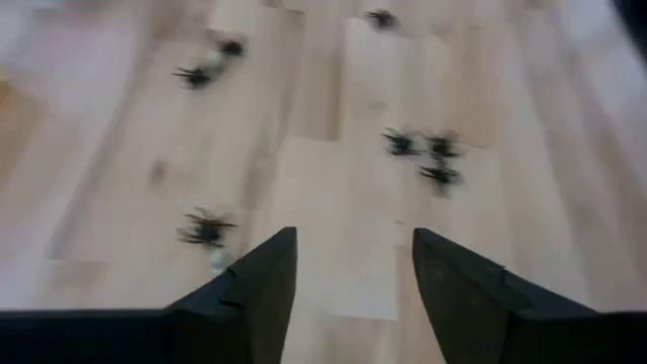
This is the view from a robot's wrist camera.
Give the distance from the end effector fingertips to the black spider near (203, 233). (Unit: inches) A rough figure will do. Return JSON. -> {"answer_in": 5}
